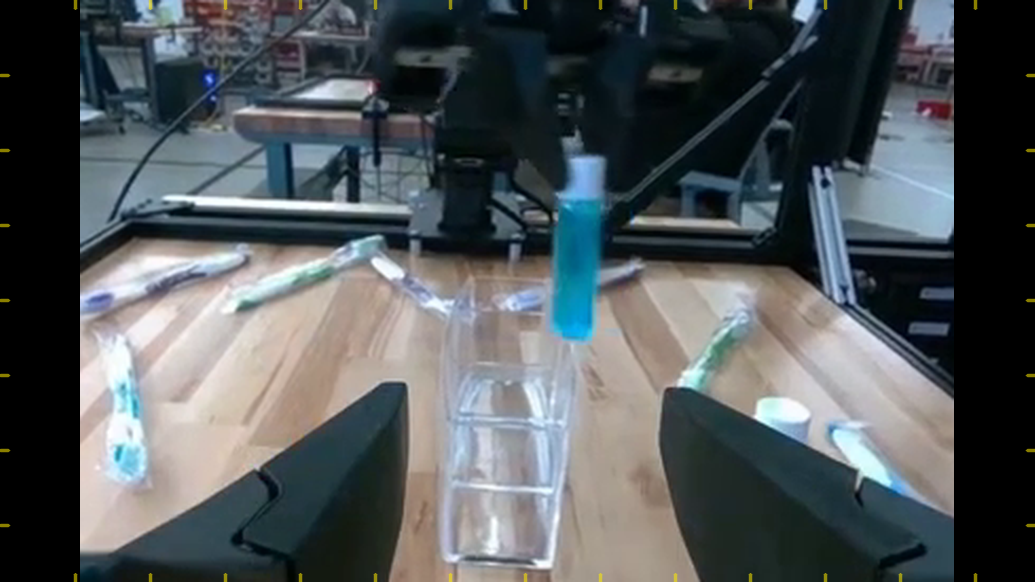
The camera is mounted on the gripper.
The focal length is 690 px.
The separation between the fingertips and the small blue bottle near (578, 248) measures 235 mm.
